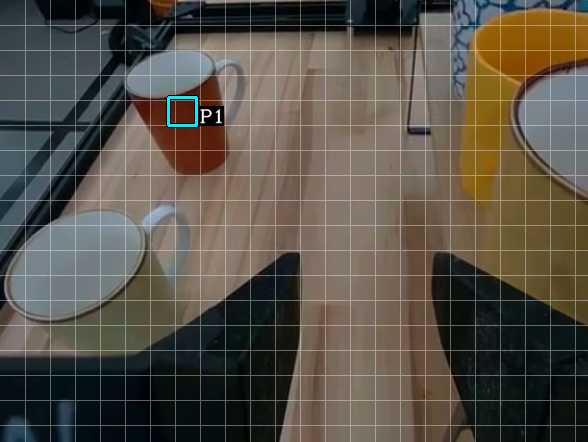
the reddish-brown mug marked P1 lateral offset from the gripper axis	left: 169 millimetres
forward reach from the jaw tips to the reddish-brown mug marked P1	365 millimetres
